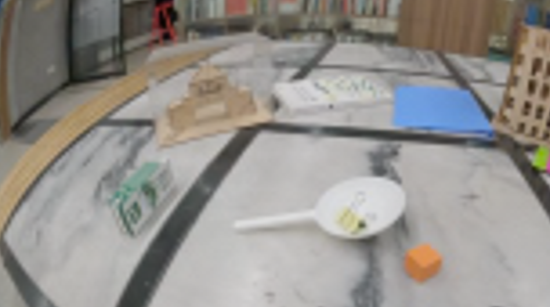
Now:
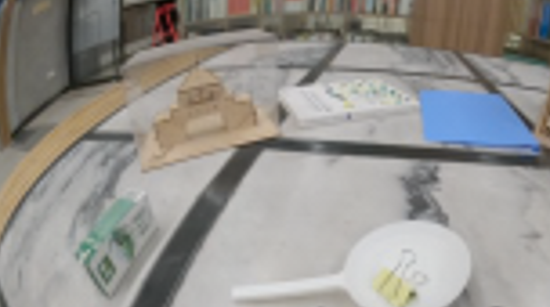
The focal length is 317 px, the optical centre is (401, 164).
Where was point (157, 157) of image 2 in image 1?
[170, 137]
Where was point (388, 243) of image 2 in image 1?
[349, 192]
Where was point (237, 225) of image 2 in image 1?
[238, 183]
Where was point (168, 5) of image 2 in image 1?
[166, 3]
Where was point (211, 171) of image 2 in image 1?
[218, 146]
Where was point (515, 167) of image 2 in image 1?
[468, 148]
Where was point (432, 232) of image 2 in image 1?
[386, 189]
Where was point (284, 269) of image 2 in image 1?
[272, 211]
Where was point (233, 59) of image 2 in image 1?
[233, 57]
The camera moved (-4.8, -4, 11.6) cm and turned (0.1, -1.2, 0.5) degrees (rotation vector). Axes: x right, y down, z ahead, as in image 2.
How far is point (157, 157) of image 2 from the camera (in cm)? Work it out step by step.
Same point in image 1: (170, 137)
Lens distortion: too large to triangulate
Depth ~ 42.7 cm
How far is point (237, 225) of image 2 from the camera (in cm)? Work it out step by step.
Same point in image 1: (238, 183)
Lens distortion: too large to triangulate
Depth ~ 33.9 cm
